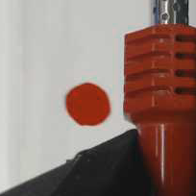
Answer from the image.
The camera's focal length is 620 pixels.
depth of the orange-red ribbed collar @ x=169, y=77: 147mm
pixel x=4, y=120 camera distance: 281mm
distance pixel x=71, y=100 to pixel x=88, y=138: 19mm
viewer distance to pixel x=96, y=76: 283mm
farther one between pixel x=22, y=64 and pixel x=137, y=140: pixel x=22, y=64
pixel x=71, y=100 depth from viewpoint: 281mm
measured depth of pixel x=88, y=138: 280mm
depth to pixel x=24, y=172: 278mm
